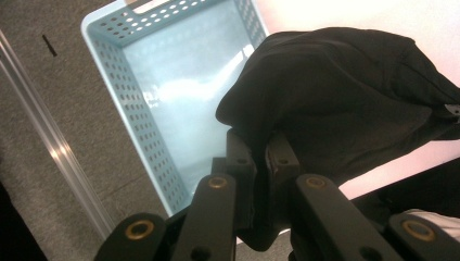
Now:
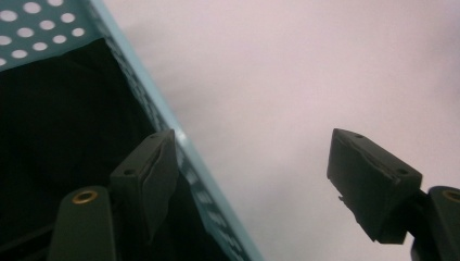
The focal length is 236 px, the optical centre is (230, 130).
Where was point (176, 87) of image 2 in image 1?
[268, 28]
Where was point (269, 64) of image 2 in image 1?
[330, 17]
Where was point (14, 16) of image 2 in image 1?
out of view
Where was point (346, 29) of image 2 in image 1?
out of view
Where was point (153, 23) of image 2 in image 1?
out of view
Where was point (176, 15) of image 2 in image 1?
out of view
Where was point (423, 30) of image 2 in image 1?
out of view
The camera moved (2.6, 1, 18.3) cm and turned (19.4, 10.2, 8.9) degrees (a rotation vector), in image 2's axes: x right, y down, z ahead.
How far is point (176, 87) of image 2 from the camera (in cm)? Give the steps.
Match in image 1: (268, 28)
Lens distortion: small
With the camera's turn undone = (268, 28) rotated by (-19.4, -10.2, -8.9) degrees = (215, 113)
Parallax in x = 215 - 176 = 39 px
Pixels from centre = 215 - 230 = -15 px
Depth = (focal length · move right - pixels from centre · move ahead) / parallax = (236 · 2.6 - (-15) · 18.3) / 39 = (613.6 - (-274.5)) / 39 = 888.1 / 39 = 22.8 cm
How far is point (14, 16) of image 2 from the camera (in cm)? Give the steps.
Match in image 1: out of view, so can't triangulate
Estimated depth ≈ 15.5 cm
